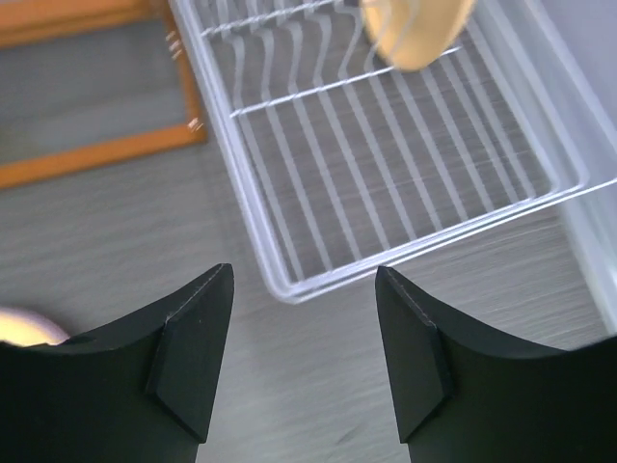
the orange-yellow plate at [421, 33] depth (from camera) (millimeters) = 379
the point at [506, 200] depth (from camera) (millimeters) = 409
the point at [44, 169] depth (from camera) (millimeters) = 373
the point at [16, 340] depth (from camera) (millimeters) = 329
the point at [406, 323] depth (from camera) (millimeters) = 106
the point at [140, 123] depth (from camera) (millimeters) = 411
